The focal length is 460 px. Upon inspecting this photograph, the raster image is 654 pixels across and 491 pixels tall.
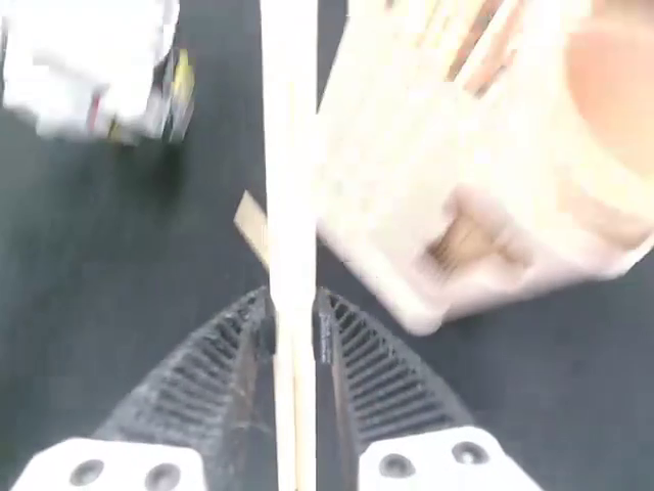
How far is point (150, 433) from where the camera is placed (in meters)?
0.080

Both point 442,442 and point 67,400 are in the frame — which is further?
point 67,400

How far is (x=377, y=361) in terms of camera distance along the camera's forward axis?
9.9cm

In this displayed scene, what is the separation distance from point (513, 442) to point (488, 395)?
0.106ft

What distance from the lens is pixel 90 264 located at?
0.278 meters

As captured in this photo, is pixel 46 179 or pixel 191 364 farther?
pixel 46 179

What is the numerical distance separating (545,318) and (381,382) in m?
0.284

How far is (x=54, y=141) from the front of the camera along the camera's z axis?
0.966 ft

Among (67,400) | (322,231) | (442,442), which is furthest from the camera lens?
(322,231)

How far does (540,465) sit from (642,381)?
0.349 feet

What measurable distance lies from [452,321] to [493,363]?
0.127 ft

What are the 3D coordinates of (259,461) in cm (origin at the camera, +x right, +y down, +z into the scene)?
(-3.5, 12.7, 26.6)

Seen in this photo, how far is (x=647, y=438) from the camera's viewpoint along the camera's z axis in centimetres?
32.3

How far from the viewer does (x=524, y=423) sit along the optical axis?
30.8cm

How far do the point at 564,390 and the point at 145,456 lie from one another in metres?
0.323

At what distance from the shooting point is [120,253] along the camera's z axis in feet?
0.931

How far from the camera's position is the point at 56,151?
0.962 feet

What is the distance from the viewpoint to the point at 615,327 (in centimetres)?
34.4

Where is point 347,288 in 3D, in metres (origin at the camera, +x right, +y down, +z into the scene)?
(0.018, 0.033, 0.309)

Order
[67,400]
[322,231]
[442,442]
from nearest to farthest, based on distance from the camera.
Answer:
[442,442]
[67,400]
[322,231]

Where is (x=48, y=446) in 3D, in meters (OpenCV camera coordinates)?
(-0.145, 0.110, 0.247)

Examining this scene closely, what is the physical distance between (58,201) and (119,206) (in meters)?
0.035
